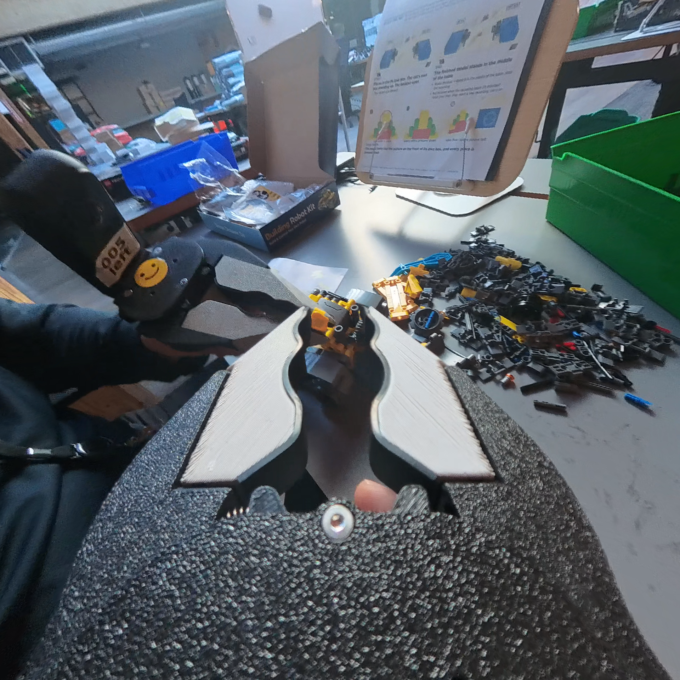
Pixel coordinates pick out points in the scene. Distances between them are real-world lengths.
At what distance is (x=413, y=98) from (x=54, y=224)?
566 millimetres

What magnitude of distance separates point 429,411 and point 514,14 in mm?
572

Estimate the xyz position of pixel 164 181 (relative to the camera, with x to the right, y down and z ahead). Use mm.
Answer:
(-485, -439, 790)

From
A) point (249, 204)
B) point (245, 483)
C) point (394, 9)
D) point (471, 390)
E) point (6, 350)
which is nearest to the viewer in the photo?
point (245, 483)

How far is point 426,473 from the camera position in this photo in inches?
2.52

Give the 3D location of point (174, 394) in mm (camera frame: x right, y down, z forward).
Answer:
(-305, 101, 526)

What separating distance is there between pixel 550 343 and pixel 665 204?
156 mm

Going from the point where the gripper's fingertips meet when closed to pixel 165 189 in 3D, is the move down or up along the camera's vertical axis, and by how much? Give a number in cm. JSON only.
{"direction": "up", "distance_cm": 40.8}

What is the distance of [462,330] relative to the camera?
337 millimetres

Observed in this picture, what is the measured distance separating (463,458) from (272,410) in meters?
0.050

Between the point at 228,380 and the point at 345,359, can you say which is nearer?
the point at 228,380

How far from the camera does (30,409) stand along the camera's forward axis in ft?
0.953

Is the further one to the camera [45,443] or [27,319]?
[27,319]

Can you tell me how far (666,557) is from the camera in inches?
6.98

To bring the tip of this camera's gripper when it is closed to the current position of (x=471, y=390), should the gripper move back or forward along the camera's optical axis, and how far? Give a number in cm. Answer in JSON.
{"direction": "back", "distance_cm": 6.6}

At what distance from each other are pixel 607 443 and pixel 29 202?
0.400 metres

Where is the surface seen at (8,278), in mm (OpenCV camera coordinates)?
(-4165, -777, 3586)

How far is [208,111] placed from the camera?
12.853 ft

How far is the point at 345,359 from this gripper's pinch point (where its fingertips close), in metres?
0.134

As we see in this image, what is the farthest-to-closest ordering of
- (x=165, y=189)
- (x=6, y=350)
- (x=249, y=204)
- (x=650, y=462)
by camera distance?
(x=165, y=189) → (x=249, y=204) → (x=6, y=350) → (x=650, y=462)

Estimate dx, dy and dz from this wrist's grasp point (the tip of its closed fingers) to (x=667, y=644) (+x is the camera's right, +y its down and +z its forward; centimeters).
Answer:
(17.9, 18.0, 0.2)

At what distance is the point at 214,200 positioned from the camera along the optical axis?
2.462ft

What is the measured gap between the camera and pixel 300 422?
0.248 feet

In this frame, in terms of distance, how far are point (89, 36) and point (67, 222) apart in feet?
23.699

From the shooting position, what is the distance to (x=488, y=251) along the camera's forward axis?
41.9 cm

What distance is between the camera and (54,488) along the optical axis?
0.853ft

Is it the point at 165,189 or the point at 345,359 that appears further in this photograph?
the point at 165,189
